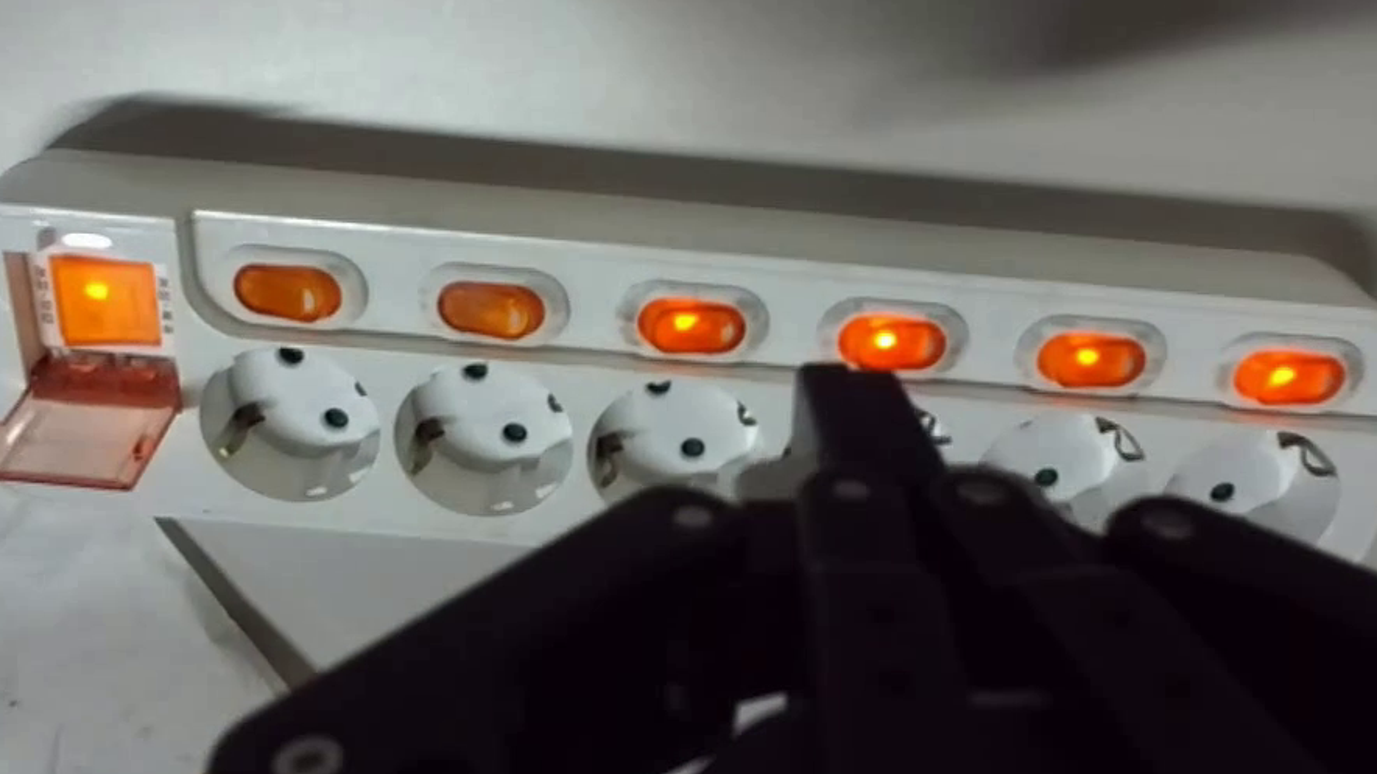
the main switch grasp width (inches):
1
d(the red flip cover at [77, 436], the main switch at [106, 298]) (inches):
1
